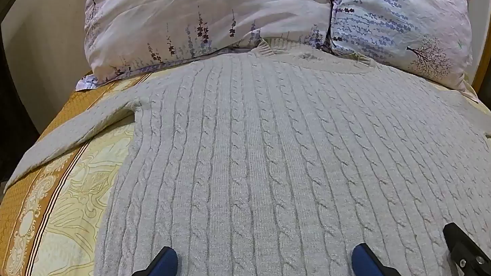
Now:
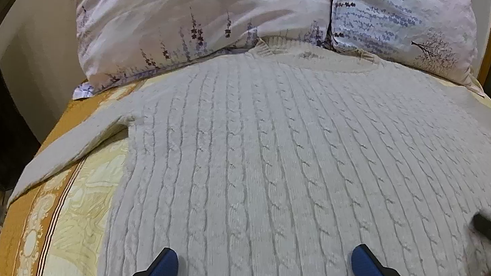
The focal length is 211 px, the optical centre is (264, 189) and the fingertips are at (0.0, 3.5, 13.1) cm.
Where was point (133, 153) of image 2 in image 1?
[139, 135]
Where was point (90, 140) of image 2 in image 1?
[95, 125]
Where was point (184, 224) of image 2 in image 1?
[188, 196]
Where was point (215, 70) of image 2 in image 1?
[219, 66]
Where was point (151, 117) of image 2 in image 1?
[158, 102]
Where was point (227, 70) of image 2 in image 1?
[230, 66]
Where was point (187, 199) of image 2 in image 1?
[191, 174]
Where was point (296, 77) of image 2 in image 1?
[295, 75]
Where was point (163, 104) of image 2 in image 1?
[170, 92]
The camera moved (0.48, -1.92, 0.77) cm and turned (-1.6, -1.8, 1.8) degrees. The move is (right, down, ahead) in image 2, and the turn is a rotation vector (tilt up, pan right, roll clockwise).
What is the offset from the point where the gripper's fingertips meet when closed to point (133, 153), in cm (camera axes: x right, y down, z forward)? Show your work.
Same point in image 1: (139, 135)
Lens distortion: too large to triangulate
Depth by eye ≈ 16.1 cm
Right of the camera ≈ -11.8 cm
Down from the camera ≈ -3.3 cm
Offset = (right, down, depth) - fingertips = (-11.8, -3.3, 16.1) - (0.0, 3.5, 13.1) = (-11.8, -6.8, 3.0) cm
If I closed now, would that point be between the fingertips? no
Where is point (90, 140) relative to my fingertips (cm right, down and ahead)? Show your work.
Same point in image 1: (95, 125)
Lens distortion: too large to triangulate
Depth by eye ≈ 17.5 cm
Right of the camera ≈ -20.0 cm
Down from the camera ≈ -5.6 cm
Offset = (right, down, depth) - fingertips = (-20.0, -5.6, 17.5) - (0.0, 3.5, 13.1) = (-20.0, -9.1, 4.4) cm
If I closed now, would that point be between the fingertips? no
